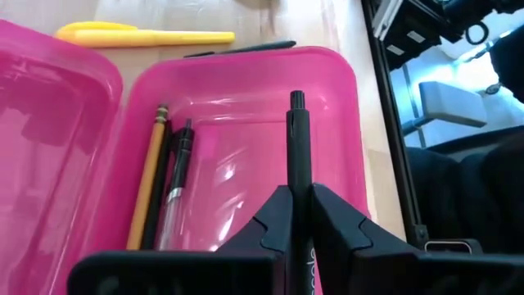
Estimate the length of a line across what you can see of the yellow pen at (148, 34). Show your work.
Actual span ≈ 13.8 cm
Edge pixels: (55, 34), (234, 34)
Apparent span = 234 - 55 = 179 px
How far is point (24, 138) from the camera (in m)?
0.15
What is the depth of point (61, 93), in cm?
16.8
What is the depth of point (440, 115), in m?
0.62
